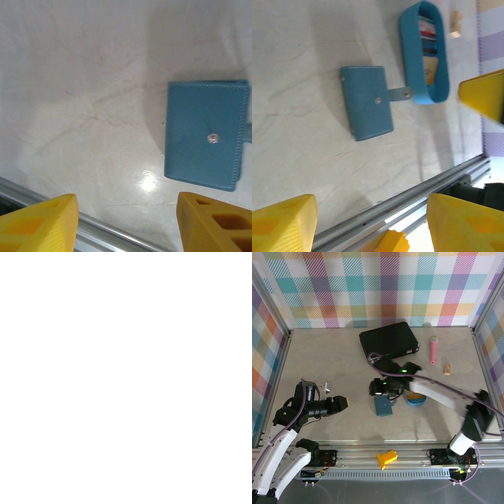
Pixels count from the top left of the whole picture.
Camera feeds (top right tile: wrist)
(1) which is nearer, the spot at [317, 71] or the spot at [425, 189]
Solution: The spot at [317, 71]
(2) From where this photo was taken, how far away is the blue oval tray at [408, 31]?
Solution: 0.369 m
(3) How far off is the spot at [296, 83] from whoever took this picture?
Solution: 0.241 m
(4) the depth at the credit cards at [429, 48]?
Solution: 0.417 m
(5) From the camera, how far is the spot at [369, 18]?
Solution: 0.332 m
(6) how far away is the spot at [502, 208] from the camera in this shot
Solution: 0.426 m
